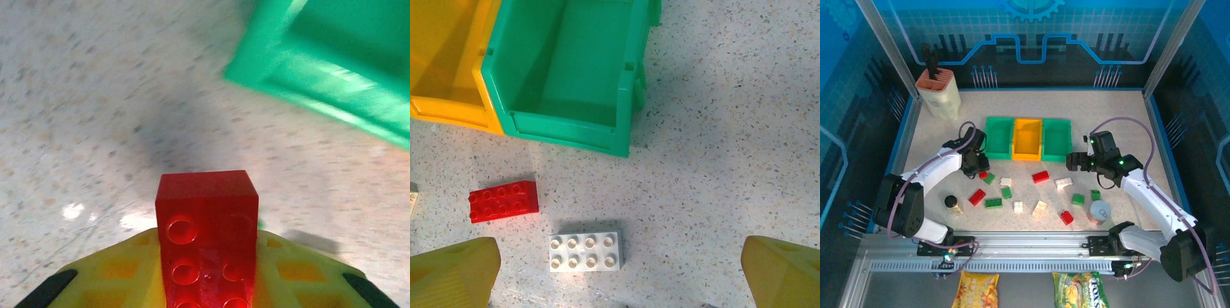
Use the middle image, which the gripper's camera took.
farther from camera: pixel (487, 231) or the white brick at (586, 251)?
pixel (487, 231)
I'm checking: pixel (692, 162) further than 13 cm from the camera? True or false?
True
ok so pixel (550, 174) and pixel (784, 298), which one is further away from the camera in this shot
pixel (550, 174)
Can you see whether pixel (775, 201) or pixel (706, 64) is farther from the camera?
pixel (706, 64)
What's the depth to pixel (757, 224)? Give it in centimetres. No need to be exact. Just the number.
21
